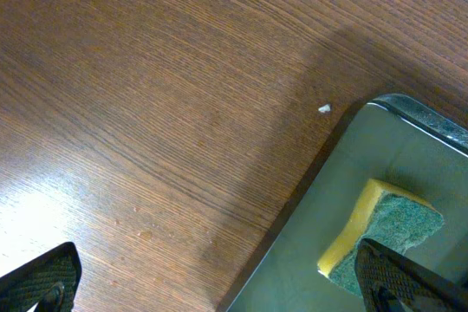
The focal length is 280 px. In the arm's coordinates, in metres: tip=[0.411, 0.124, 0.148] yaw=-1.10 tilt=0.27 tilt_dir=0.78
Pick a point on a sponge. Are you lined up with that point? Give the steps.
Sponge: pixel (395, 219)
Spot straight below the gripper: (233, 159)
Error right in the image ≈ 0.128 m
Error up in the image ≈ -0.039 m
Image right, in the arm's axes = (cos(yaw), sin(yaw)) = (cos(-1.10), sin(-1.10)) = (0.454, -0.891)
Image up, in the arm's axes = (-sin(yaw), cos(yaw)) = (0.891, 0.454)
Move = error right · image right + error up · image up = 0.128 · (0.454, -0.891) + (-0.039) · (0.891, 0.454) = (0.023, -0.132) m
Target = tip + move = (0.411, 0.124) + (0.023, -0.132) = (0.434, -0.008) m
Distance to move = √(0.023² + (-0.132)²) = 0.134 m
Lined up (within 0.02 m)? 0.134 ≥ 0.02, so no
